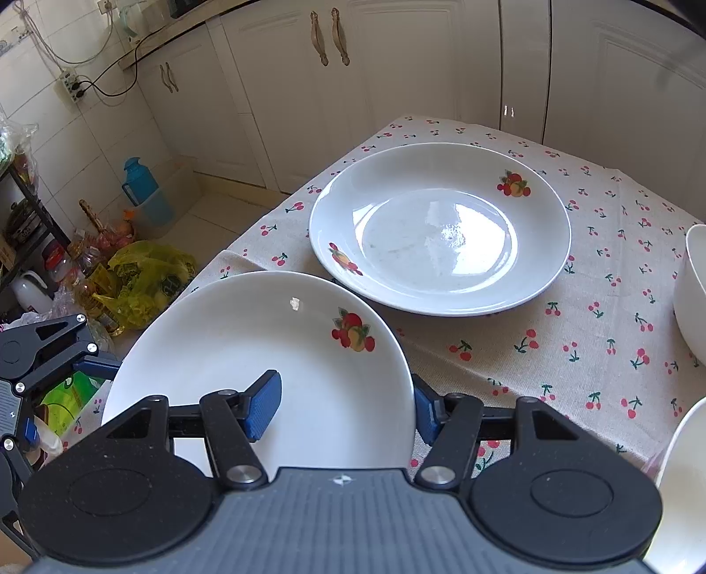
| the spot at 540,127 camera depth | 45.0 cm |
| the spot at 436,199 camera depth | 25.7 cm |
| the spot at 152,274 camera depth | 95.8 cm |
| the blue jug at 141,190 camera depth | 123.8 cm |
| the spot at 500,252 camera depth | 21.1 cm |
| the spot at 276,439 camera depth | 14.8 cm |
